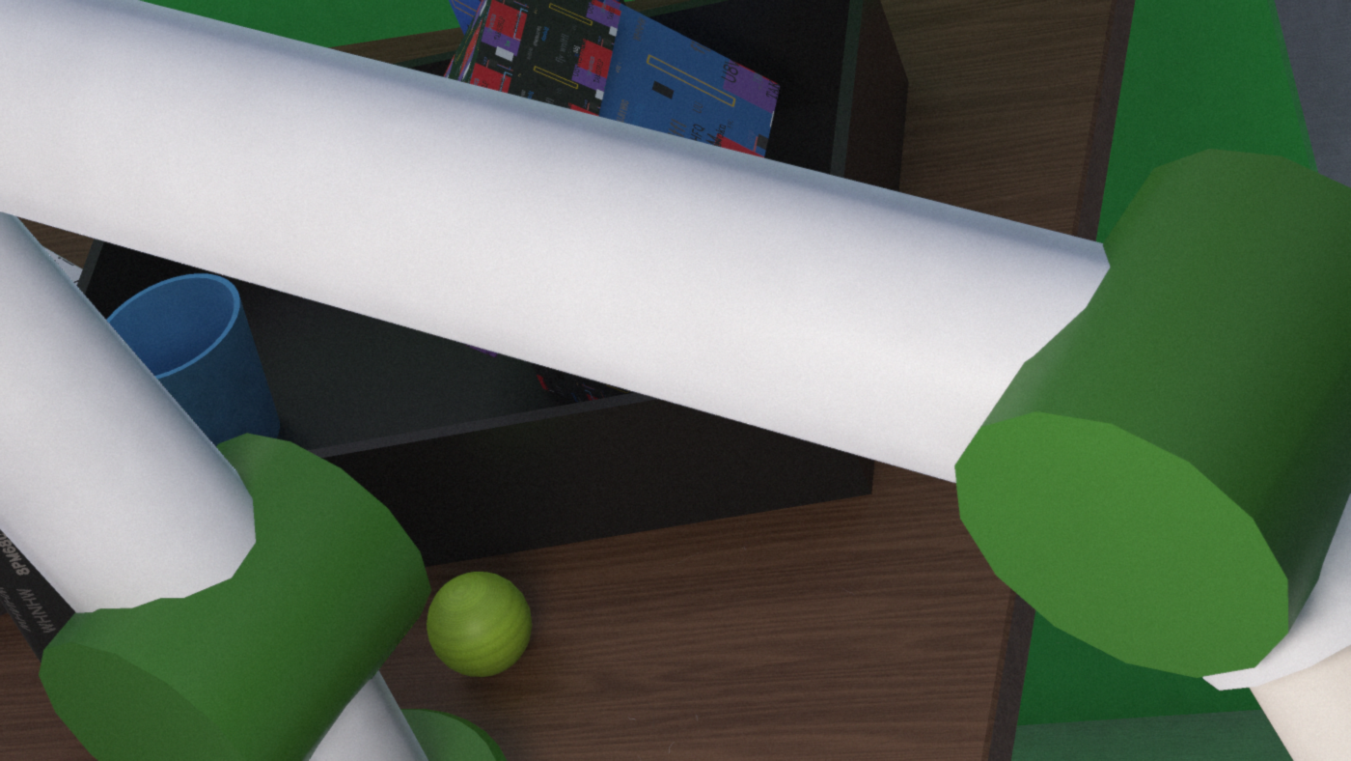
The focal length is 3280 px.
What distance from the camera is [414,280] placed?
3.305 ft

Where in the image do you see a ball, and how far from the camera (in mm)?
(479, 624), 1402 mm

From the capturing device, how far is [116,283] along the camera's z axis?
1.66 meters

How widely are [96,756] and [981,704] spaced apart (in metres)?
0.35

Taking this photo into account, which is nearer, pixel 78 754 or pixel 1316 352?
pixel 1316 352

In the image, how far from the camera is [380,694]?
1.29 m

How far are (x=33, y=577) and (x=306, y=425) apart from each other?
224 millimetres

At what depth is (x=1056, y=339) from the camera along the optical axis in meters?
0.93

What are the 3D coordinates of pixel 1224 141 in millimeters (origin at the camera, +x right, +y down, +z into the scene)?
(347, -151, 2078)

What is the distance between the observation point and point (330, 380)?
162.6 cm

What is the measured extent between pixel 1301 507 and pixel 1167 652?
0.07 m

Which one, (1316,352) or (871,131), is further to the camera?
(871,131)

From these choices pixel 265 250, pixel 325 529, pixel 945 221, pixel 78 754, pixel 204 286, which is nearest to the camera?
pixel 945 221

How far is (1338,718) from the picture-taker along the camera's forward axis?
93.8cm

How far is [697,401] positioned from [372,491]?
50.5 centimetres

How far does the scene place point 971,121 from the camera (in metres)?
1.62

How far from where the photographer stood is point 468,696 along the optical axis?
1427 mm

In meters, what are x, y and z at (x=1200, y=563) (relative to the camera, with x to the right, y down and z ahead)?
(0.145, 0.050, 0.906)
